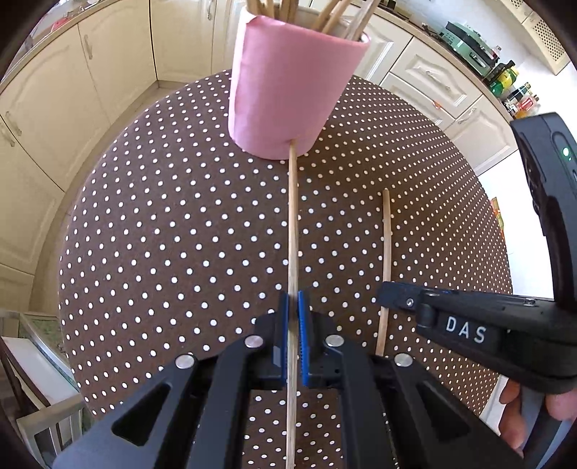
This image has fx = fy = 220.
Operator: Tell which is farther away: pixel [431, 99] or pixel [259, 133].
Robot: pixel [431, 99]
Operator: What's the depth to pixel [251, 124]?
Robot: 146 millimeters
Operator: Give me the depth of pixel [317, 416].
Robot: 132 millimeters
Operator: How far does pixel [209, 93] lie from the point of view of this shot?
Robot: 182 millimeters
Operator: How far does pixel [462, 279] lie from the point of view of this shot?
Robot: 200 millimeters
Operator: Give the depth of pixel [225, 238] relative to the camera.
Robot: 149 millimeters
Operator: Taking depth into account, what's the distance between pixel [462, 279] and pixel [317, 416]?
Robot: 214 millimeters
